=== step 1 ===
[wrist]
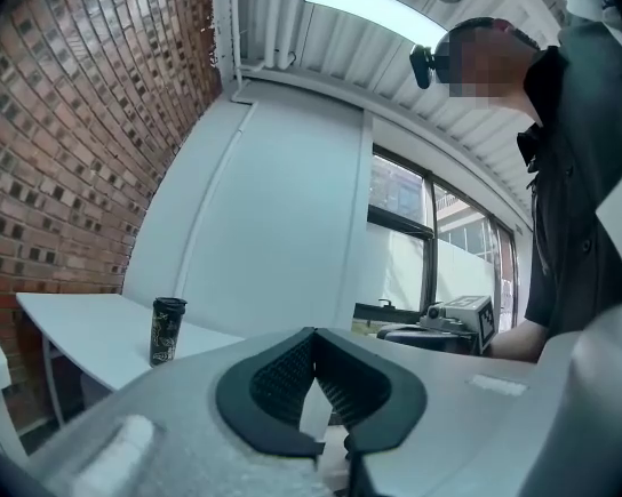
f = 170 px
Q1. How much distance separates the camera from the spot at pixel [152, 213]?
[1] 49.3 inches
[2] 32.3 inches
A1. 2

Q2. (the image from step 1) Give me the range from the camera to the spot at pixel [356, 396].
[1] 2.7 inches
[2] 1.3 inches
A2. 1

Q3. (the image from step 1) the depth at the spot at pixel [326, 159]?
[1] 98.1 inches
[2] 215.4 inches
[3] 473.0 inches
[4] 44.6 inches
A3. 4

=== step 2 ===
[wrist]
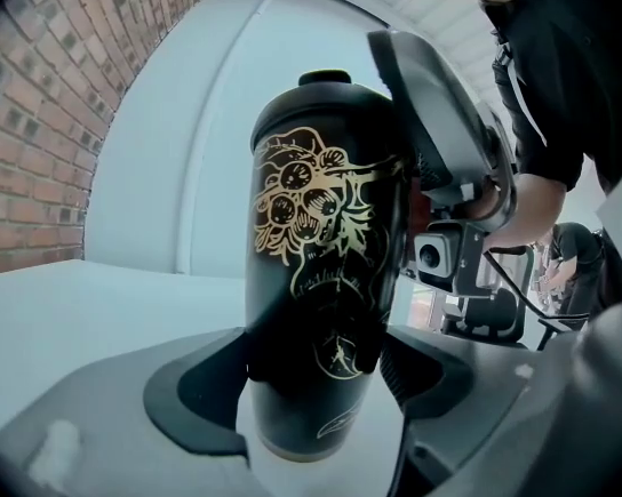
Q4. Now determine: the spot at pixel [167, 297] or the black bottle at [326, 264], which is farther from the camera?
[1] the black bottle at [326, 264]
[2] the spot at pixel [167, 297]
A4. 2

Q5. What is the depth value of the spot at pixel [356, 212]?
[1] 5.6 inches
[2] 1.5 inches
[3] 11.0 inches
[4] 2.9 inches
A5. 4

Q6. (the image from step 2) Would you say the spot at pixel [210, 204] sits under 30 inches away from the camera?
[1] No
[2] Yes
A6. 2

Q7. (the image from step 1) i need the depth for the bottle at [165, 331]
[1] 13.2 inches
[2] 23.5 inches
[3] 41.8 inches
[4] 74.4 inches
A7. 1

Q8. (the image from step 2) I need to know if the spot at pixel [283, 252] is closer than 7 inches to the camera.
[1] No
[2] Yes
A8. 2

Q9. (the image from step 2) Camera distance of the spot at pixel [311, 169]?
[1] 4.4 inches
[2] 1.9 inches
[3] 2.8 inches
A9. 3

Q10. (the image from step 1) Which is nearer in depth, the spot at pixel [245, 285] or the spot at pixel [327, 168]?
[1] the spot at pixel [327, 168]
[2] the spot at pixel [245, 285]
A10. 2

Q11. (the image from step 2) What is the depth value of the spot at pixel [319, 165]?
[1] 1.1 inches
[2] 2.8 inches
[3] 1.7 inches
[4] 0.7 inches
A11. 2

